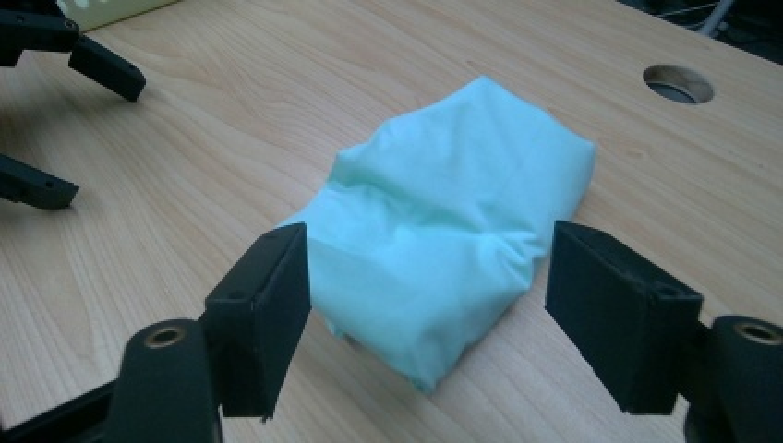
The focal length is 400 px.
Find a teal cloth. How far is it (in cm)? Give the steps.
Location: (433, 211)
Opposite edges: (351, 149), (527, 288)
Apparent size = √((527 - 351)² + (288 - 149)²) = 224 px
Real size ≈ 10.0 cm
Depth = focal length · real size / apparent size = 400 · 10.0 / 224 = 17.9 cm
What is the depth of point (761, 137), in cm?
26.6
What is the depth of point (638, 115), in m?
0.277
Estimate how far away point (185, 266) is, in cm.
19.9
